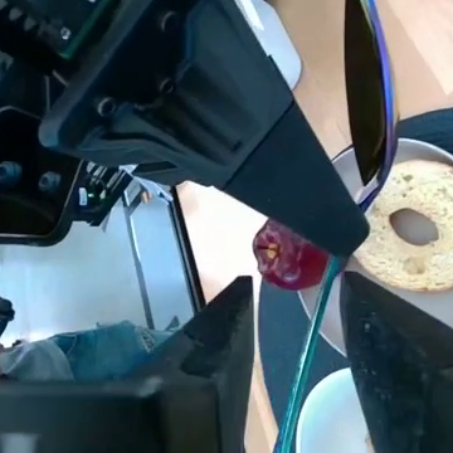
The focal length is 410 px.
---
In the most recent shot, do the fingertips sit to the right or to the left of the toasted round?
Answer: Left.
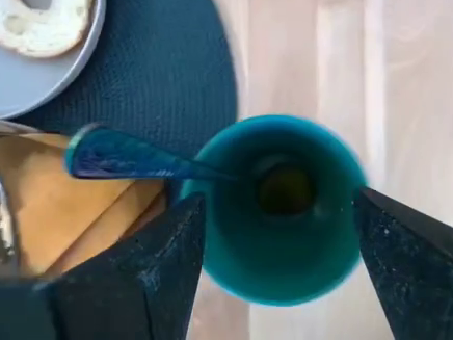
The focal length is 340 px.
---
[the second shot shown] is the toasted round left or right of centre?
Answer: Left.
